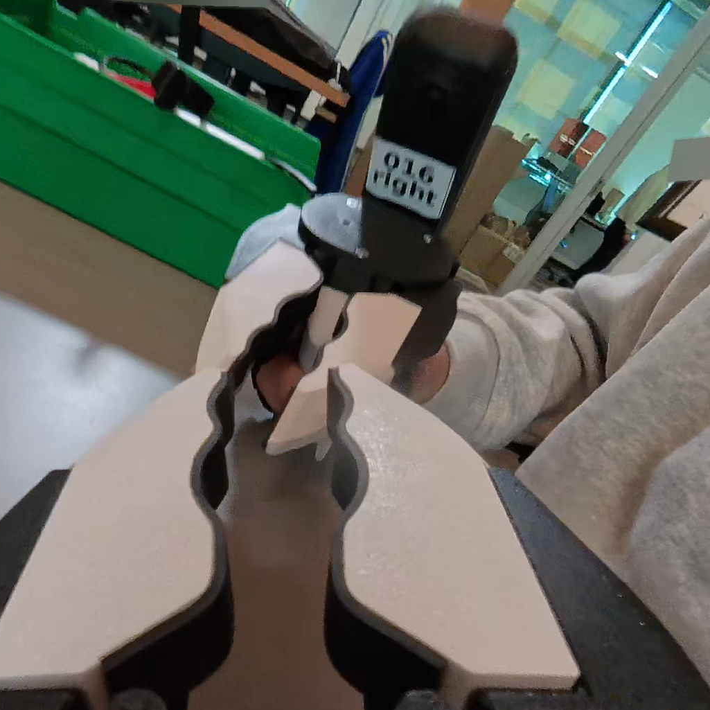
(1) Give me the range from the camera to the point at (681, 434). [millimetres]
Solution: About 281 millimetres.
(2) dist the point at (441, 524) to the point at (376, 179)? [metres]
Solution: It's about 0.222 metres.
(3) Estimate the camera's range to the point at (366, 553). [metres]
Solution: Somewhere near 0.076 metres.
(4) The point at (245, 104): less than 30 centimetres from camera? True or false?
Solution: False.
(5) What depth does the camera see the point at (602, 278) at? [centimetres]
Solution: 45.0 centimetres.
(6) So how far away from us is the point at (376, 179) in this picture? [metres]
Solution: Its depth is about 0.277 metres.
